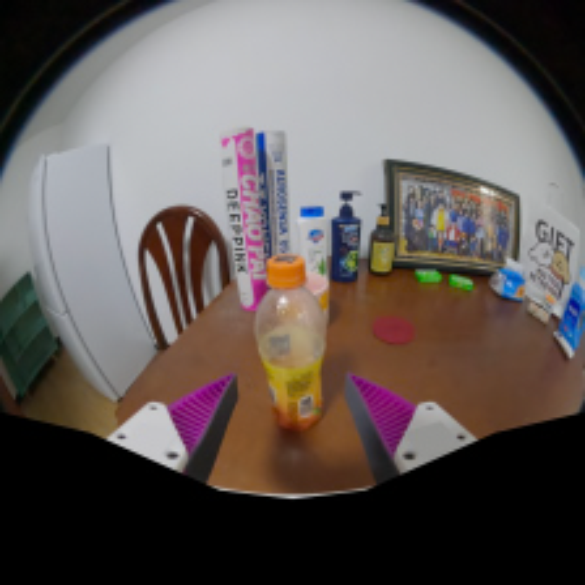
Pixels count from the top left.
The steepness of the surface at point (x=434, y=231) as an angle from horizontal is 79 deg.
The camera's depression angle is 28 deg.
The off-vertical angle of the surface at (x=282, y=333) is 16 deg.
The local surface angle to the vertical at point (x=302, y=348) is 5 deg.
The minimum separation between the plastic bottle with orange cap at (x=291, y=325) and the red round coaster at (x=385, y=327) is 20.5 centimeters.
